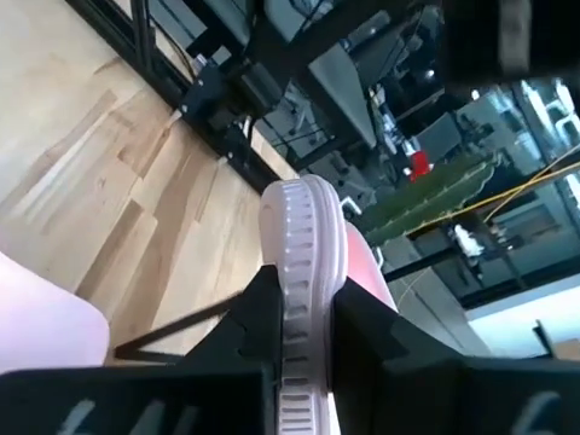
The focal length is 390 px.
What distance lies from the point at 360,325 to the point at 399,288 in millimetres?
4036

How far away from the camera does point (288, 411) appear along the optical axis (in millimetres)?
93

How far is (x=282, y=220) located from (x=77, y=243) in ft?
1.163

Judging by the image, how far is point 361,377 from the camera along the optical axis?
71 millimetres

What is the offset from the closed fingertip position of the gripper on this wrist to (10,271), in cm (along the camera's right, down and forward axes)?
(-22.4, 2.3, 18.3)

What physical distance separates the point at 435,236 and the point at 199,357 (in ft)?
15.931

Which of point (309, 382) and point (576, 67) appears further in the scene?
point (576, 67)

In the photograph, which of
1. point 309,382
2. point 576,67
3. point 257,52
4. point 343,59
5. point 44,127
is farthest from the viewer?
point 343,59

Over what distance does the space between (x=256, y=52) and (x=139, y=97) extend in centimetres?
40.9

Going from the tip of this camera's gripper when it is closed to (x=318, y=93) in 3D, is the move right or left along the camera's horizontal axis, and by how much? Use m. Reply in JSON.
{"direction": "right", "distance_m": 0.064}

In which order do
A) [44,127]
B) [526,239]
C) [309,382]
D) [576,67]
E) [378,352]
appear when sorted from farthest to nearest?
[526,239] → [44,127] → [576,67] → [309,382] → [378,352]

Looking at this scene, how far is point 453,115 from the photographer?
11.997ft

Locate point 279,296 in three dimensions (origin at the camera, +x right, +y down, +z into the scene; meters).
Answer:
(-0.002, 0.017, 0.087)

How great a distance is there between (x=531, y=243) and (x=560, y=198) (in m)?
0.687

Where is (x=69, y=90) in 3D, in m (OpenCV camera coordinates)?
(-0.272, -0.157, 0.465)

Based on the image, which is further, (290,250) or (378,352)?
(290,250)

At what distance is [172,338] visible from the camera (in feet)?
1.399

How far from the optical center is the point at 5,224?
33.3 centimetres

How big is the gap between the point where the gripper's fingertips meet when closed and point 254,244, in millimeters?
540

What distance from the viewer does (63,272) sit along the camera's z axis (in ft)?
1.171

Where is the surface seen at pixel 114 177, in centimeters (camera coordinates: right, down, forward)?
(-21.3, -4.9, 46.1)

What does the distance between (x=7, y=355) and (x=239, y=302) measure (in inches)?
11.01

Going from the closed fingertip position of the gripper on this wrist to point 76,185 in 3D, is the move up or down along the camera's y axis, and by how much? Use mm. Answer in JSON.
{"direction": "up", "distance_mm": 54}

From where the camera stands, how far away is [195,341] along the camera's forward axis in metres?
0.453

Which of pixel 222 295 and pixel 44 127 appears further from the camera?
pixel 222 295

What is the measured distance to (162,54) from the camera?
62.6 cm

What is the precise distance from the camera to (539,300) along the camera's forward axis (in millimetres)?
5076
